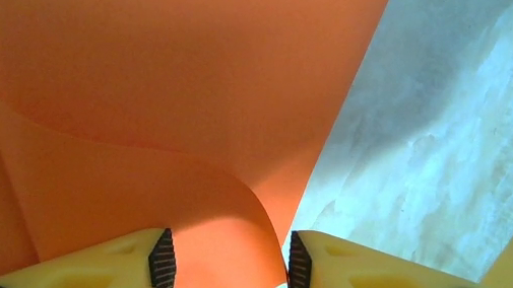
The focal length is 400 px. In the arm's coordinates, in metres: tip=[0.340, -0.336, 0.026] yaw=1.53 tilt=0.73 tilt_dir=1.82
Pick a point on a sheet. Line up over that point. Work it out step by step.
Sheet: at (194, 39)
Where the gripper would land: (204, 230)
Error right in the image ~ -0.003 m
Error up in the image ~ 0.048 m
Image right, in the arm's axes = (cos(yaw), sin(yaw)) = (cos(1.53), sin(1.53)) = (0.041, 0.999)
Image up, in the arm's axes = (-sin(yaw), cos(yaw)) = (-0.999, 0.041)
Move = error right * image right + error up * image up = -0.003 * (0.041, 0.999) + 0.048 * (-0.999, 0.041) = (-0.048, -0.001) m
Goal = tip + move = (0.340, -0.336) + (-0.048, -0.001) = (0.292, -0.337) m
Distance to move = sqrt((-0.048)**2 + (-0.001)**2) = 0.048 m
Lined up before the move (within 0.02 m)? 0.048 >= 0.02, so no
